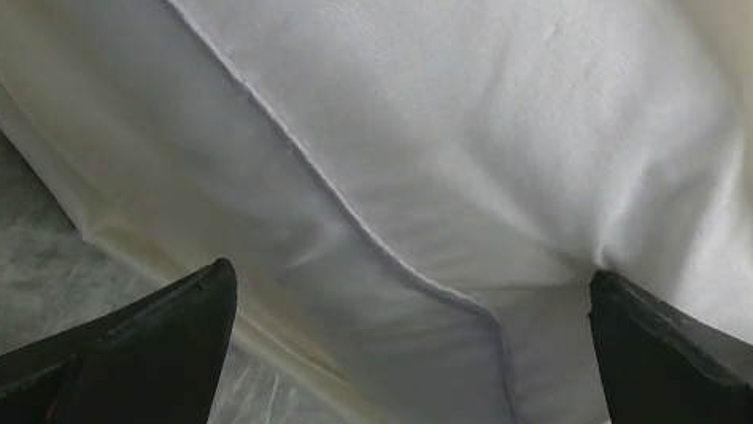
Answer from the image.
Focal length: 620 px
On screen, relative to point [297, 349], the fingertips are higher.
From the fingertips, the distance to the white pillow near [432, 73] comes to 5 cm.
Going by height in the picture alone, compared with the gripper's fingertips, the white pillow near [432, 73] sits higher.
